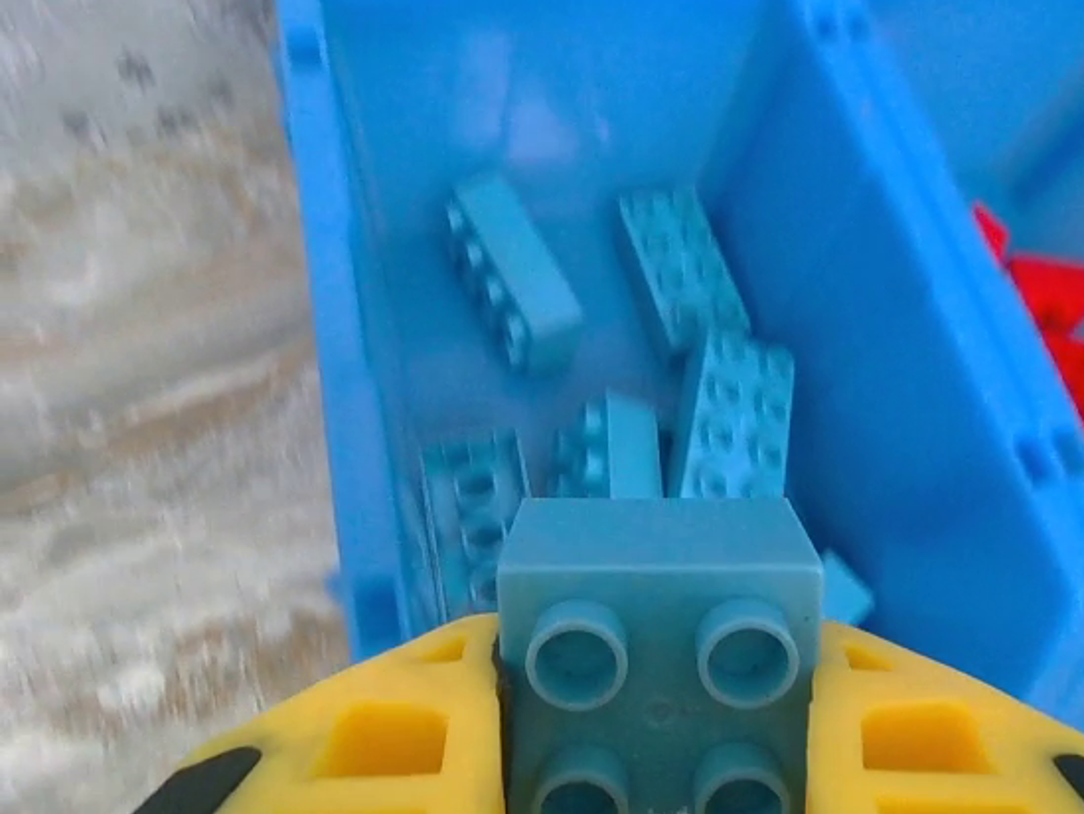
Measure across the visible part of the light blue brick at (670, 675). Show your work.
True span ≈ 3.1 cm
Opposite edges: (502, 675), (812, 675)
Span in pixels = 812 - 502 = 310 px
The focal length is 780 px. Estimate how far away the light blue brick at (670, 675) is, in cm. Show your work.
Depth = focal length × true span / span in pixels = 780 × 3.1 / 310 = 7.8 cm
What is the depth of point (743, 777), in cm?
7.0
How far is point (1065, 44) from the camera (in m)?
0.295
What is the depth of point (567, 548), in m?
0.076
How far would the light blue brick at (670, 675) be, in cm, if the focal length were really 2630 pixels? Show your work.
Depth = focal length × true span / span in pixels = 2630 × 3.1 / 310 = 26.3 cm
